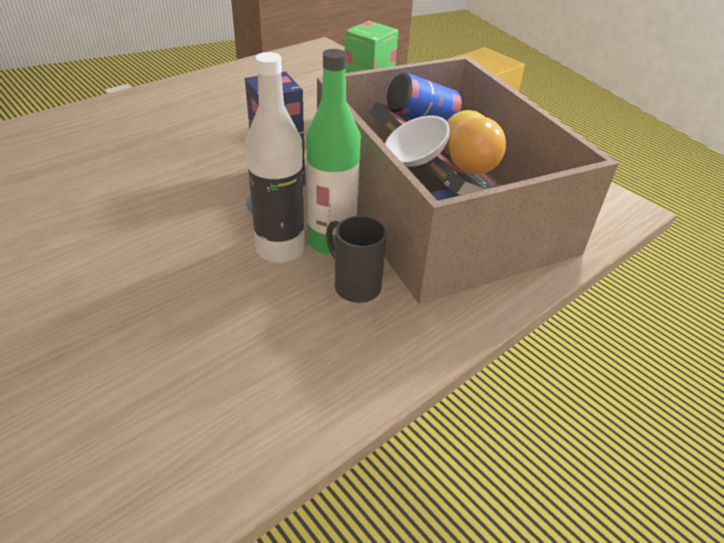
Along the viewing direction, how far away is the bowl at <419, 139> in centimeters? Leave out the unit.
91.6

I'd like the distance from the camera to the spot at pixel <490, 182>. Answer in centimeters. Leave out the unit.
96.6

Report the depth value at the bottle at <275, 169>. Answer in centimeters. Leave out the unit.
77.8

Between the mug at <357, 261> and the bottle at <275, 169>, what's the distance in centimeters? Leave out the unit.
16.4

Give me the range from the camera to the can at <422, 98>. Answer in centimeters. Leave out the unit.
96.2

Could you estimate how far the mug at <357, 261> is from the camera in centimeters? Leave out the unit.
77.8

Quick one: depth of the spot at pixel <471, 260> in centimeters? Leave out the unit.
82.0

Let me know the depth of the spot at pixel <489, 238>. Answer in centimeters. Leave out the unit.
80.5

